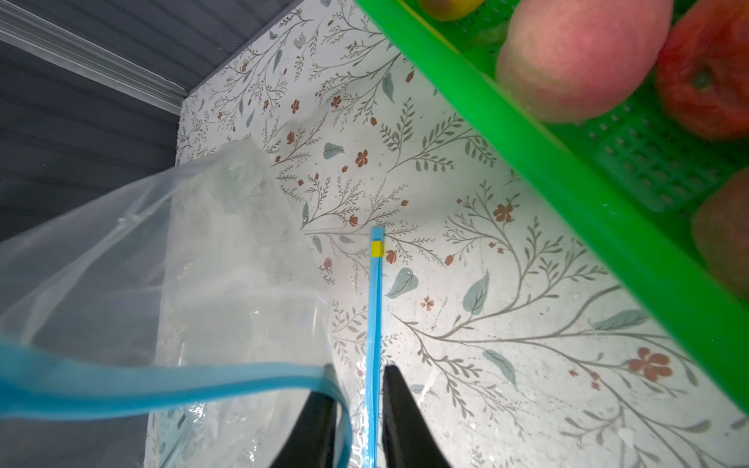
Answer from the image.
Q: After releasing the peach @ x=578, y=54, which way in the camera image should the wrist move to get to the green leaf @ x=407, y=281, left or right?
A: left
Q: Which side edge of the frame is the green basket @ x=625, y=174 closest to: right or left?
A: right
Q: A person stands in front of the camera, facing it. Which of their hands, left or right, is nearer to the peach @ x=578, y=54?
A: left
Q: Splitting the photo down the middle, which half would be safe to throw away if the part of the green basket @ x=625, y=174 is needed, left or right?
A: left
Q: A rangefinder aimed at the peach @ x=578, y=54 accidentally measured the green leaf @ x=407, y=281 instead. Is the resulting reading for the peach @ x=578, y=54 too high or too low?
A: too high
